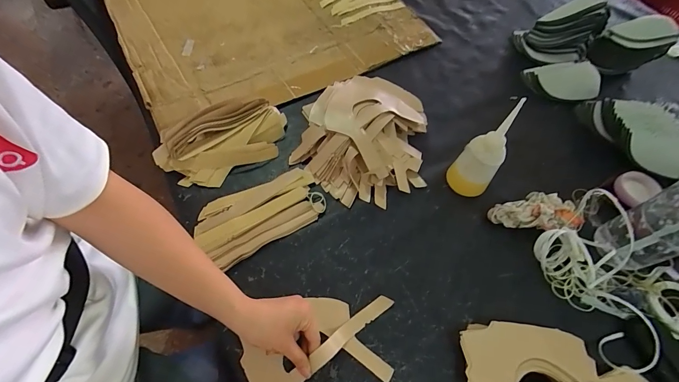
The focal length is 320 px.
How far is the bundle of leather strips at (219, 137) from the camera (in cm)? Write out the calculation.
Opposite edges: (163, 170), (279, 110)
Actual span ≈ 22.2 cm
Apparent span = sqrt((279 - 163)^2 + (170 - 110)^2) = 131 px
Distance = focal length * actual span / apparent span = 320 * 22.2 / 131 = 54.2 cm
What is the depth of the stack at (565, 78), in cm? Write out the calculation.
Opposite edges: (524, 82), (601, 76)
Actual span ≈ 15.9 cm
Apparent span = sqrt((601 - 524)^2 + (82 - 76)^2) = 77 px
Distance = focal length * actual span / apparent span = 320 * 15.9 / 77 = 66.1 cm
